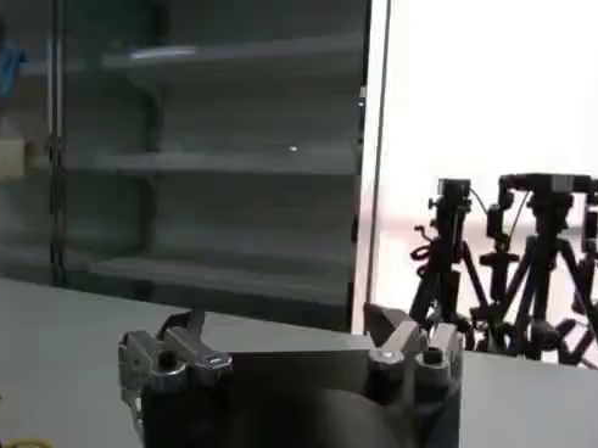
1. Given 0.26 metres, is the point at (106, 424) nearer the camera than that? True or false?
false
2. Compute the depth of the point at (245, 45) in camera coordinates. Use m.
Around 1.190 metres.
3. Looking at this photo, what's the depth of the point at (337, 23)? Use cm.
148.2 centimetres from the camera.
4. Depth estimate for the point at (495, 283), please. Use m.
It's about 1.148 metres away.
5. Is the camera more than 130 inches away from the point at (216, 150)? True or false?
false
